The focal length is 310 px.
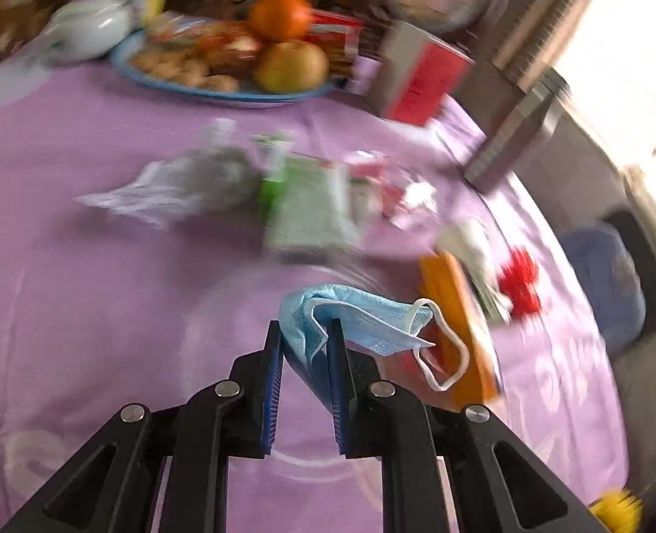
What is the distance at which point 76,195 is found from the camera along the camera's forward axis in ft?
0.56

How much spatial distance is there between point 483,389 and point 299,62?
366 millimetres

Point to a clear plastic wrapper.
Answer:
[185,182]

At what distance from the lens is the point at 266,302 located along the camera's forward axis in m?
0.19

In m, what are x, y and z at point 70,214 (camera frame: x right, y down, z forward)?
(-0.182, -0.035, 0.162)

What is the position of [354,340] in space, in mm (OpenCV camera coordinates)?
(12, 34, 139)

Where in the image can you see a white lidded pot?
(84, 26)

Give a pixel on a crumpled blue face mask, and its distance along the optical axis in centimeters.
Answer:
[356, 315], 12.5 centimeters

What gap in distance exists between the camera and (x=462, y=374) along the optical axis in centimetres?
17.1

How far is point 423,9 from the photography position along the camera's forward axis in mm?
365

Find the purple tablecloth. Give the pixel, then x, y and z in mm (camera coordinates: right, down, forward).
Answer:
[54,242], at (-182, -14, 147)

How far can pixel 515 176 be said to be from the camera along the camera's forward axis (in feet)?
1.62

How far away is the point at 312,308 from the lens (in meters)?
0.12

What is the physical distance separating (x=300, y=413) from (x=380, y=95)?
42.2 cm

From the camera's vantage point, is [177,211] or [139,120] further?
[139,120]

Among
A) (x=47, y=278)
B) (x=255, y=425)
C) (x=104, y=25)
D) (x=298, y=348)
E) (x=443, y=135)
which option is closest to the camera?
(x=255, y=425)

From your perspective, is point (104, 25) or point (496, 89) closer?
point (104, 25)

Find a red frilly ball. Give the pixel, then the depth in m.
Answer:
[519, 282], 0.272 m

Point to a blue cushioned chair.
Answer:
(607, 282)

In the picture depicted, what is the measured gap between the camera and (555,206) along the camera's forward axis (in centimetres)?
101.0

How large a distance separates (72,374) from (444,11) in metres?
0.65

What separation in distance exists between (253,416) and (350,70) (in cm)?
45.7

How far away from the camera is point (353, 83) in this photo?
0.45m
